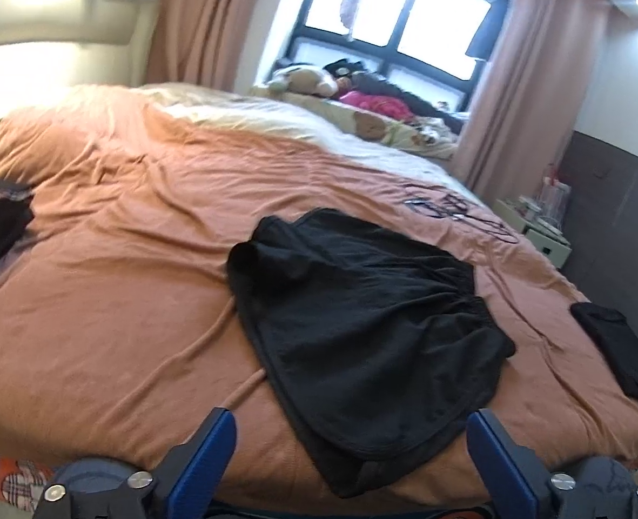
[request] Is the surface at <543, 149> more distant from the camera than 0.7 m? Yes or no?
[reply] Yes
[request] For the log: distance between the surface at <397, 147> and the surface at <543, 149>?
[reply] 0.9 m
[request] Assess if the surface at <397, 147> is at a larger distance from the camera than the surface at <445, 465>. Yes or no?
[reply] Yes
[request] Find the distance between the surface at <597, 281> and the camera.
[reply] 1.3 m
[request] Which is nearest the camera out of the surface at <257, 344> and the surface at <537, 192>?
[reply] The surface at <257, 344>
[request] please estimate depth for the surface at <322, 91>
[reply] 1.6 m
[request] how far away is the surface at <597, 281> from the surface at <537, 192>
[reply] 0.7 m
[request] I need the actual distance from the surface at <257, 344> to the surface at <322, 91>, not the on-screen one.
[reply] 1.7 m
